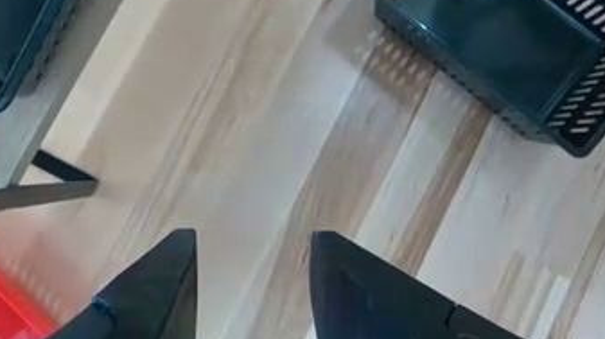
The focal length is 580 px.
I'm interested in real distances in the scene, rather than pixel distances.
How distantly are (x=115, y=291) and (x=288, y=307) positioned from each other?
0.303 metres

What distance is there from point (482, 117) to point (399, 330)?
1.143ft

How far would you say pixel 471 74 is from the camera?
1.194 ft

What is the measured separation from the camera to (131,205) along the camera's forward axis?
0.360 m

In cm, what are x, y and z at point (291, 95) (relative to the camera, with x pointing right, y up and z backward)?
(-0.8, 4.8, -38.2)

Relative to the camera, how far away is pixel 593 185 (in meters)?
0.406

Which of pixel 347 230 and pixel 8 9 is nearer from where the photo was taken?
pixel 8 9

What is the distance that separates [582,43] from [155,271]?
0.401 meters

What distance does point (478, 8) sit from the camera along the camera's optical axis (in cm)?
40.6

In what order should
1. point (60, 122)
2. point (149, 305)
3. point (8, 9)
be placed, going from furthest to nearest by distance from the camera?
point (60, 122), point (8, 9), point (149, 305)

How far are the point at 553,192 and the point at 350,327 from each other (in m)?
0.351

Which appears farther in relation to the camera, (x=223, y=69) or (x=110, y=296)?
(x=223, y=69)

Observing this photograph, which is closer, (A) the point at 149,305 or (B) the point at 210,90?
(A) the point at 149,305

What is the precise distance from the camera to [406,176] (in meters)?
0.389

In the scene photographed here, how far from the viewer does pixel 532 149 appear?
0.403 metres

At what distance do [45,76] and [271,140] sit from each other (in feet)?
0.600

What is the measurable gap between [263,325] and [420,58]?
0.201 m

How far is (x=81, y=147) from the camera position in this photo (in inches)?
14.11

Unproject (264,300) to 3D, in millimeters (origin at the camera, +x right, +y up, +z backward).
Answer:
(-25, -82, -367)

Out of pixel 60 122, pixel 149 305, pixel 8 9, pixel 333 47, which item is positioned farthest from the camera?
pixel 333 47

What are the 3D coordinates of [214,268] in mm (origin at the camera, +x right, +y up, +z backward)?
(-56, -62, -365)

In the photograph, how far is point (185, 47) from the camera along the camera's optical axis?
14.75 inches

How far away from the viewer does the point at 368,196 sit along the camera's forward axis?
0.384 metres
